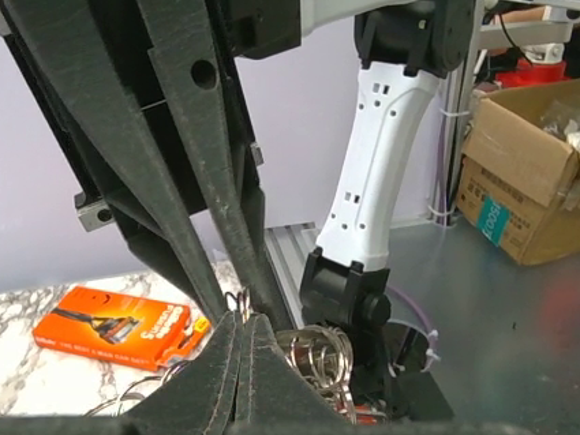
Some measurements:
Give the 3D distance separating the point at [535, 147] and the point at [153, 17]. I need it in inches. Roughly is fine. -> 26
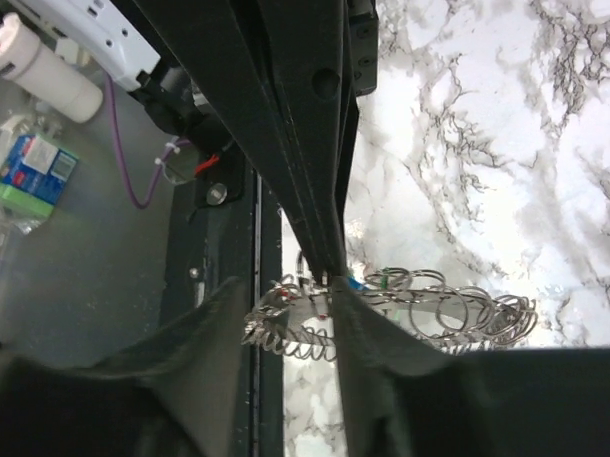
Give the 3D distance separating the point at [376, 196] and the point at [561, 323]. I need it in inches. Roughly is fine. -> 8
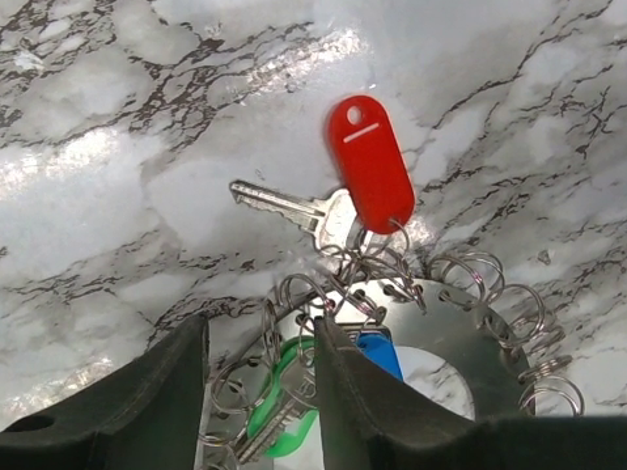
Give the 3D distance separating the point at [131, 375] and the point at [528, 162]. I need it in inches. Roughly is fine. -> 6
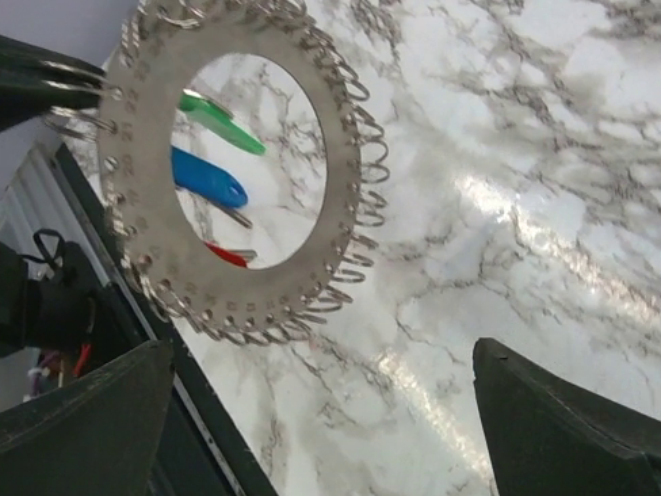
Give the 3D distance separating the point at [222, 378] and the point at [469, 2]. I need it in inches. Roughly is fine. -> 13
